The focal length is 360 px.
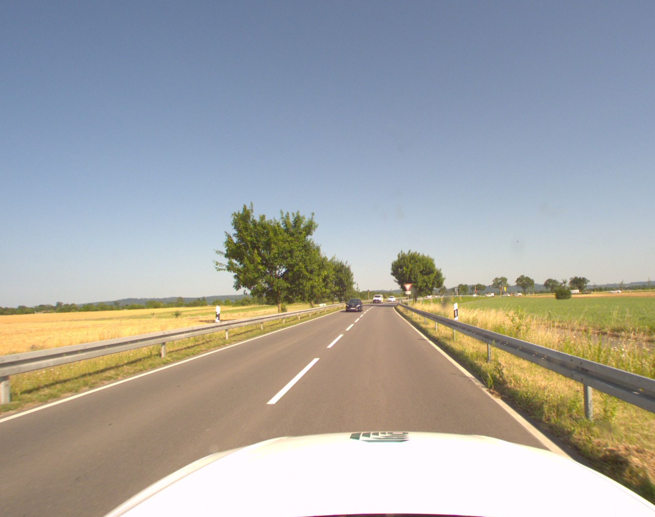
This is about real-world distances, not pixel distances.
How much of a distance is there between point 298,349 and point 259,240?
2115cm

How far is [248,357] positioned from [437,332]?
8508 millimetres

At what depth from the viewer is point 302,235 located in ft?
103

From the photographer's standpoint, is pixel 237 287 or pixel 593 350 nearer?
pixel 593 350

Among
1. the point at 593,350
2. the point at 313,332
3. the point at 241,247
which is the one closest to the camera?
the point at 593,350

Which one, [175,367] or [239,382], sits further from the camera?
[175,367]

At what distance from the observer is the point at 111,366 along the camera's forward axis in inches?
343

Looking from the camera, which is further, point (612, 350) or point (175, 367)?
point (175, 367)

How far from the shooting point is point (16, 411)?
5.41 m

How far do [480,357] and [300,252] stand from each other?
24656mm

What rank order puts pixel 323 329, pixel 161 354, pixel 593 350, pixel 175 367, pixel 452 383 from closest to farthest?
pixel 452 383 < pixel 593 350 < pixel 175 367 < pixel 161 354 < pixel 323 329

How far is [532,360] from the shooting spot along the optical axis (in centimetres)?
521

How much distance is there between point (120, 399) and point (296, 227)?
28.8 meters

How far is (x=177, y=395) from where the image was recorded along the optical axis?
5907mm

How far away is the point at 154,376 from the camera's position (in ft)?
24.2

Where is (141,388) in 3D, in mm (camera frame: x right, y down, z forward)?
(-3220, 2261, 6551)

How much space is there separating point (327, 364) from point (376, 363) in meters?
1.14

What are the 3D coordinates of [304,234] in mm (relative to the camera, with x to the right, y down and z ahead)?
(-1853, -2001, 31726)

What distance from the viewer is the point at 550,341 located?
27.9 ft

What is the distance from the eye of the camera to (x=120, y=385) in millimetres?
6910

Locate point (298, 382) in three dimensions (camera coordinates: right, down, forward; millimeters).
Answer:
(-508, 2216, 6414)

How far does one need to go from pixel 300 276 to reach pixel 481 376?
2584 centimetres

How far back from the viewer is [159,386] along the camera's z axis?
259 inches
